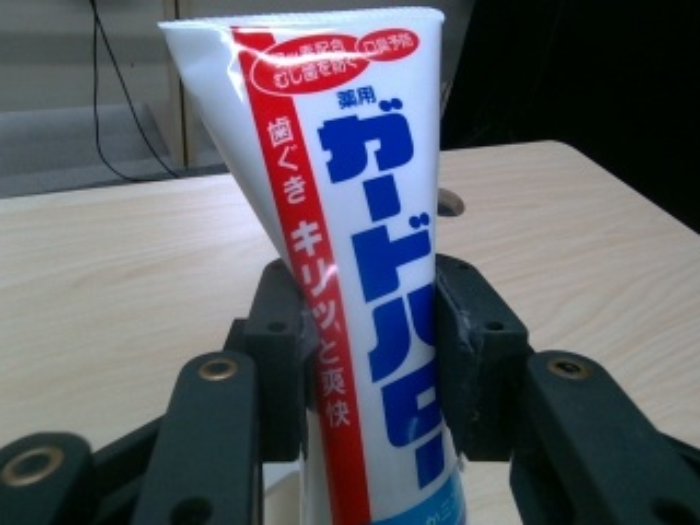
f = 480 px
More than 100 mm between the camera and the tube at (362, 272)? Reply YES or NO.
NO

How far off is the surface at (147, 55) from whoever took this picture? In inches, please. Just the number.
46.6

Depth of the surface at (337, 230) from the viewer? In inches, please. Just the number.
3.3

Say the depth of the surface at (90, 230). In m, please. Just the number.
0.349

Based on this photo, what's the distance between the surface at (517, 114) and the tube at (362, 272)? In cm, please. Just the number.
146.5

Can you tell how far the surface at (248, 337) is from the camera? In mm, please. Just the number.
75

